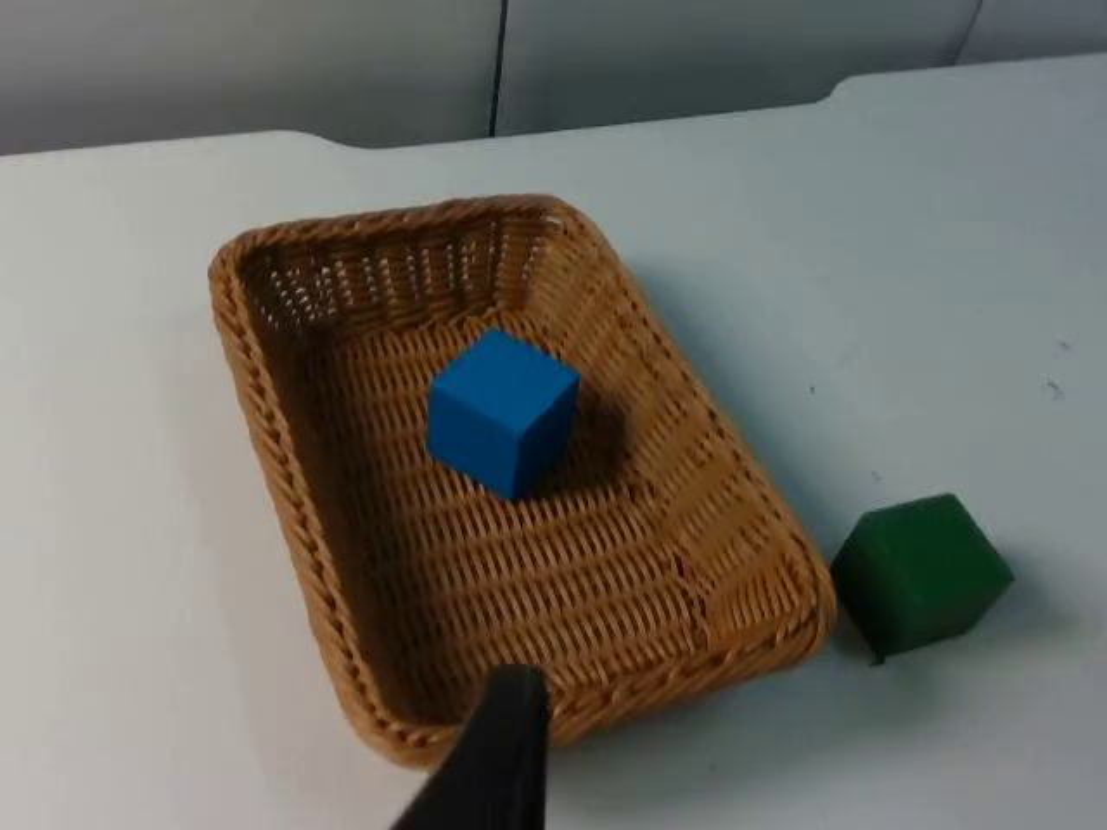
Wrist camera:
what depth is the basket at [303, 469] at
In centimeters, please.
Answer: 44.5 centimeters from the camera.
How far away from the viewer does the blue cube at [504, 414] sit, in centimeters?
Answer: About 47.2 centimeters.
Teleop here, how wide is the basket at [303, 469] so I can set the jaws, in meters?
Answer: 0.200 meters or so.
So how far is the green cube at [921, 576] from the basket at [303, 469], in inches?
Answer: I get 10.5 inches.
